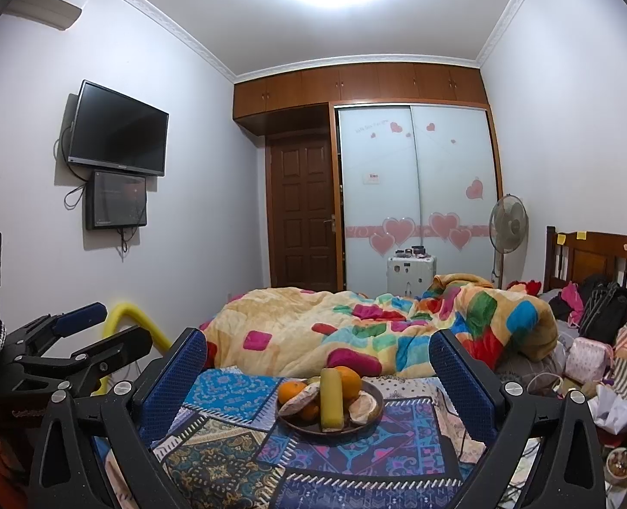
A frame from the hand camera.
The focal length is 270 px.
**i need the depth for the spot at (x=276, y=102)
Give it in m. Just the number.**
2.3

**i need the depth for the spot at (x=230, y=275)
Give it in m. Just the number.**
2.4

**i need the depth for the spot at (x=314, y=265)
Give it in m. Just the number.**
3.0

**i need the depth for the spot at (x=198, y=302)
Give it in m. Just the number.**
1.9

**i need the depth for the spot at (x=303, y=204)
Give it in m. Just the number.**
3.0

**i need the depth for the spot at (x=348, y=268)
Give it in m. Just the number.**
2.4

